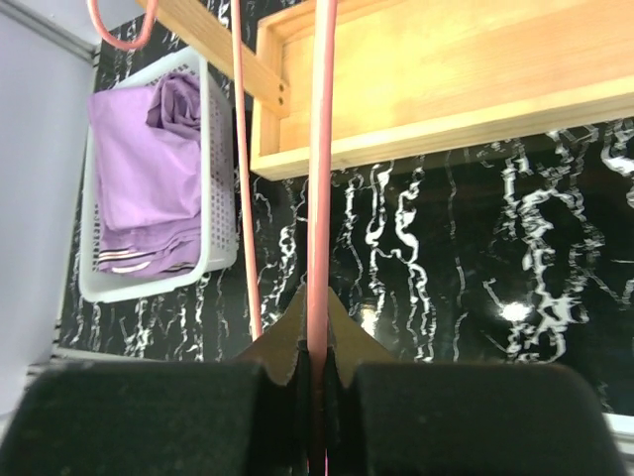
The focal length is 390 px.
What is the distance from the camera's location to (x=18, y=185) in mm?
796

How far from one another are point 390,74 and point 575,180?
256mm

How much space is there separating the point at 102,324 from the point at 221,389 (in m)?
0.797

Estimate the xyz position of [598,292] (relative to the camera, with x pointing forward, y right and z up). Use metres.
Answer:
(0.366, 0.265, -0.047)

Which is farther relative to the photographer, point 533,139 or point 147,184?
point 147,184

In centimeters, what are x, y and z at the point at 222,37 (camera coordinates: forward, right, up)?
(44.9, -11.5, 23.9)

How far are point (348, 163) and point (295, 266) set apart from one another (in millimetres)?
155

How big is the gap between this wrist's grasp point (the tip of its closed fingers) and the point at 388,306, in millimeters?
327

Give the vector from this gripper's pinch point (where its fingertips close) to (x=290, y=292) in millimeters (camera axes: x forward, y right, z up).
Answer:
(378, -39, -48)

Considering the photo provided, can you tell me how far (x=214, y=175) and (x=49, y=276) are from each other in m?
0.567

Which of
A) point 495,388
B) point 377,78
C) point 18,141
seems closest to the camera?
point 495,388

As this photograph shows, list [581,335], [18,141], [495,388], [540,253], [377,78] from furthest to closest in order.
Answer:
[18,141]
[377,78]
[540,253]
[581,335]
[495,388]

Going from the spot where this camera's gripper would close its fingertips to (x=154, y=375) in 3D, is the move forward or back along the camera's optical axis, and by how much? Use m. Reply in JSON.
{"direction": "back", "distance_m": 0.116}

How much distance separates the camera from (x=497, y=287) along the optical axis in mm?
408

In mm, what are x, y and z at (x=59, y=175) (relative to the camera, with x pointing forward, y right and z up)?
(870, -592, 152)

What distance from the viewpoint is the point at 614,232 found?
368mm

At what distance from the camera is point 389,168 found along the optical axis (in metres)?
0.490

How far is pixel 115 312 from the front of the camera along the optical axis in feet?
2.288

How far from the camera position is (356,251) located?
0.493m

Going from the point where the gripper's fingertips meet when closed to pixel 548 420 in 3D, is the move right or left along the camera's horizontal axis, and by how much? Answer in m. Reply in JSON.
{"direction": "right", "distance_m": 0.020}

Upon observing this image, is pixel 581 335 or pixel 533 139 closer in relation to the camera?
pixel 581 335

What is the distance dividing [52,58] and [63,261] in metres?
0.464

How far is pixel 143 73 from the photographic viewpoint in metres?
0.599

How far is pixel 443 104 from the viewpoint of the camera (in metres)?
0.465

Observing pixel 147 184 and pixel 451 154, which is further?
pixel 147 184

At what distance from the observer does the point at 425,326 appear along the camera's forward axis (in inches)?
17.20

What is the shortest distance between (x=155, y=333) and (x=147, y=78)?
40.8cm
